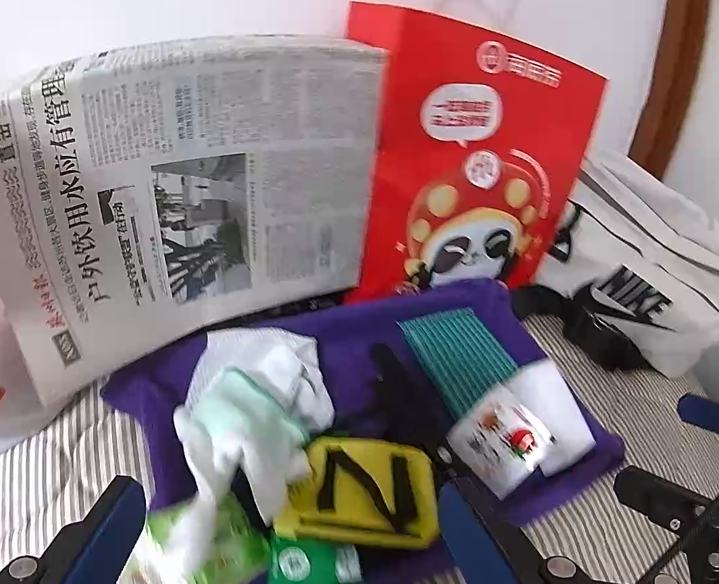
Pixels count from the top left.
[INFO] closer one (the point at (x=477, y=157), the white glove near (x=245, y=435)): The white glove near (x=245, y=435)
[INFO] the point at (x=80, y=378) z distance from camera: 204 millimetres
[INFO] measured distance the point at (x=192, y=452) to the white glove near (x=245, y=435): 29 millimetres
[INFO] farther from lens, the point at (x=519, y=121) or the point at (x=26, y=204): The point at (x=519, y=121)
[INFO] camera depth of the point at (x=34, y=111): 168 millimetres
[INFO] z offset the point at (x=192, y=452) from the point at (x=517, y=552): 112 millimetres
